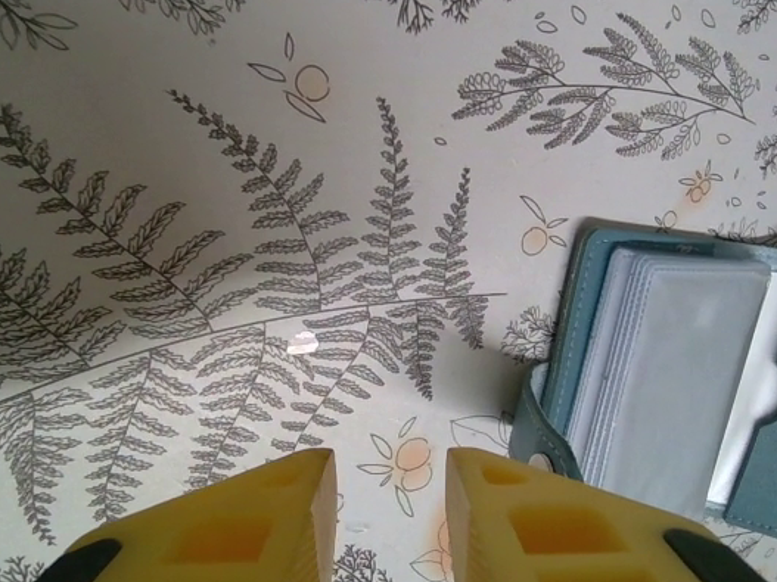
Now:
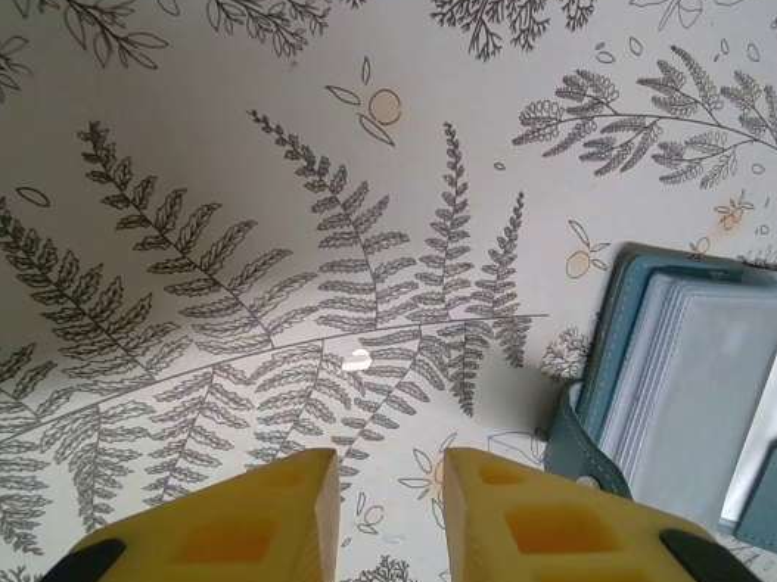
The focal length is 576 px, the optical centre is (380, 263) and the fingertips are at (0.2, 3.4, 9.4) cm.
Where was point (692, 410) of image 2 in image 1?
[666, 389]
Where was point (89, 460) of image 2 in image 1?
[25, 449]
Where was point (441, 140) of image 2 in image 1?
[375, 116]
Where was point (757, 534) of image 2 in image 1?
[747, 516]
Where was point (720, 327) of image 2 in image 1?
[690, 303]
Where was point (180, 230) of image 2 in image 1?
[105, 213]
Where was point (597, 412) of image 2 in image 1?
[565, 393]
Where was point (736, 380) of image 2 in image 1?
[712, 357]
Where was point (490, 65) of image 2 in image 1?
[422, 38]
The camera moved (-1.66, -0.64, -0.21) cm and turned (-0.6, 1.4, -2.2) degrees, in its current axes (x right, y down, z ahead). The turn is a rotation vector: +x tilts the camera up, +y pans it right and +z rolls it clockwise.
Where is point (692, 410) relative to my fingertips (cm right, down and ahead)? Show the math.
Same point in image 1: (666, 389)
Lens distortion: small
Without the rotation = (666, 389) rotated by (0.6, -1.4, 2.2) degrees = (643, 392)
Disparity in x = 643 - 692 = -49 px
Pixels from centre = 643 - 380 = 263 px
Depth = (focal length * move right - pixels from centre * move ahead) / disparity = (576 * (-1.66) - 263 * (-0.21)) / (-49) = (-956.16 - (-55.23)) / (-49) = -900.93 / (-49) = 18.4 cm
Right of the camera ≈ 10.1 cm
Down from the camera ≈ 4.8 cm
Offset = (right, down, depth) - fingertips = (10.1, 4.8, 18.4) - (0.2, 3.4, 9.4) = (9.9, 1.4, 9.0) cm
Between the fingers? no
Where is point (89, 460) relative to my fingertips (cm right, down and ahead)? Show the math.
Same point in image 1: (25, 449)
Lens distortion: small
Without the rotation = (25, 449) rotated by (0.6, -1.4, 2.2) degrees = (0, 431)
Disparity in x = 0 - 89 = -89 px
Pixels from centre = 0 - 380 = -380 px
Depth = (focal length * move right - pixels from centre * move ahead) / disparity = (576 * (-1.66) - (-380) * (-0.21)) / (-89) = (-956.16 - 79.8) / (-89) = -1035.96 / (-89) = 11.6 cm
Right of the camera = (x - centre x) * depth / focal length = (89 - 380) * 11.6 / 576 = -5.9 cm
Down from the camera = (y - centre y) * depth / focal length = (460 - 263) * 11.6 / 576 = 4.0 cm
Offset = (right, down, depth) - fingertips = (-5.9, 4.0, 11.6) - (0.2, 3.4, 9.4) = (-6.1, 0.6, 2.2) cm
Between the fingers? no
